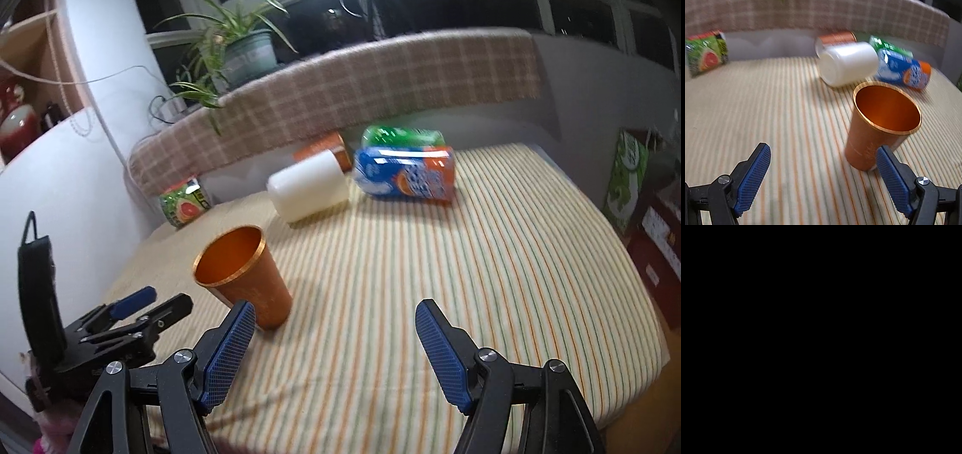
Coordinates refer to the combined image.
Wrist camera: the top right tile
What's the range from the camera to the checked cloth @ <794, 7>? Around 324 millimeters.
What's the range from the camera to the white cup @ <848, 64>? Around 260 millimeters.
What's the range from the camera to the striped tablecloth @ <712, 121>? Around 206 millimeters.
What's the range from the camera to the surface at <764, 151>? Around 100 millimeters.
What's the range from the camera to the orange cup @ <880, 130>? Around 127 millimeters.
